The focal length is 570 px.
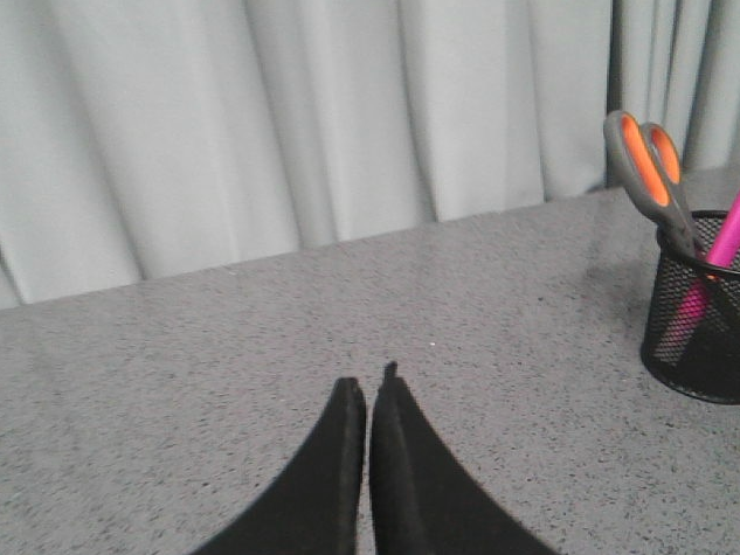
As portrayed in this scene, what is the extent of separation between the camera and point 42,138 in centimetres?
47.6

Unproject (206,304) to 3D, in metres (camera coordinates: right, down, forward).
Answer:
(-0.147, 0.024, 0.520)

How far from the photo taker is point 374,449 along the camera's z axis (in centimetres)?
9.9

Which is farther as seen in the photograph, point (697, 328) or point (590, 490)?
point (697, 328)

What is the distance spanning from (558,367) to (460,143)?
27.9cm

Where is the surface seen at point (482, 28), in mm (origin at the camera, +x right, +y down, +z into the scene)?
(105, -233, 535)

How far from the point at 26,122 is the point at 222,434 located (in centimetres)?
30.3

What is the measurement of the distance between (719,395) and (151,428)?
366mm

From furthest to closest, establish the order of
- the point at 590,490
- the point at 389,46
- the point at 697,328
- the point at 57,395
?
the point at 389,46 → the point at 57,395 → the point at 697,328 → the point at 590,490

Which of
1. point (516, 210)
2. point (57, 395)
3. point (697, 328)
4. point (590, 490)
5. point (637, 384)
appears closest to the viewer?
point (590, 490)

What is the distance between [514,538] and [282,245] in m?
0.54

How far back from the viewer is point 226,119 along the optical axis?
1.649ft

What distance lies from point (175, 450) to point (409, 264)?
0.27 m

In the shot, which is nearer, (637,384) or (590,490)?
(590,490)

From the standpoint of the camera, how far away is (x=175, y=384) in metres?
0.43

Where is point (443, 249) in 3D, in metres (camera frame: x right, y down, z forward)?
(0.074, -0.028, 0.579)

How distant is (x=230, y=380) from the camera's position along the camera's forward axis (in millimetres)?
428

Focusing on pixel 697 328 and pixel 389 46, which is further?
pixel 389 46

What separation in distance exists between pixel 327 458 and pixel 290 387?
1.127 ft

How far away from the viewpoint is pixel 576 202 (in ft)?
2.12

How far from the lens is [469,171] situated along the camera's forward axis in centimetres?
61.6

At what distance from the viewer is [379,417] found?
9.6 cm

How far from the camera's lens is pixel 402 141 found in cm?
59.1
